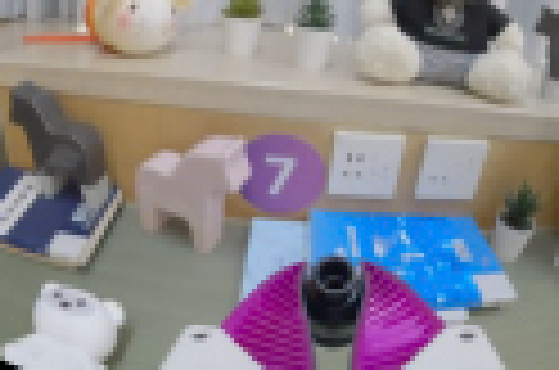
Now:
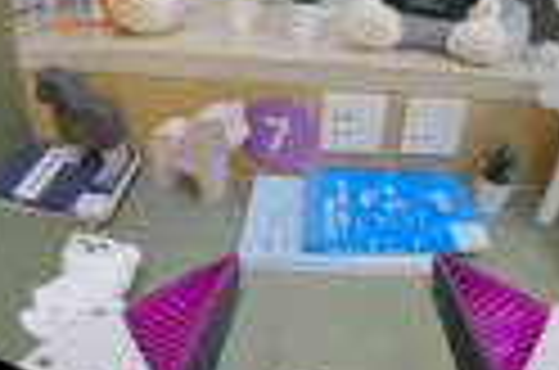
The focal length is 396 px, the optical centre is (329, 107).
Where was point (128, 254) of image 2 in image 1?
[109, 313]
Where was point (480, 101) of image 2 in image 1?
[502, 141]
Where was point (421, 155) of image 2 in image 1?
[438, 199]
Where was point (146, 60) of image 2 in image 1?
[133, 84]
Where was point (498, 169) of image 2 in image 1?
[520, 214]
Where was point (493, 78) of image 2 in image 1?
[517, 116]
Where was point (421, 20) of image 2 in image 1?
[440, 51]
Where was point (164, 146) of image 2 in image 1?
[151, 183]
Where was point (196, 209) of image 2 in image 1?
[186, 256]
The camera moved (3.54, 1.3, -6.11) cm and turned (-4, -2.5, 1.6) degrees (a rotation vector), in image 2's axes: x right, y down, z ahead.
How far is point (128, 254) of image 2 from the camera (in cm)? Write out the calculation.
Same point in image 1: (109, 313)
Lens distortion: too large to triangulate
Depth by eye ≈ 35.9 cm
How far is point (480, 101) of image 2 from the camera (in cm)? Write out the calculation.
Same point in image 1: (502, 141)
Lens distortion: too large to triangulate
Depth by eye ≈ 55.2 cm
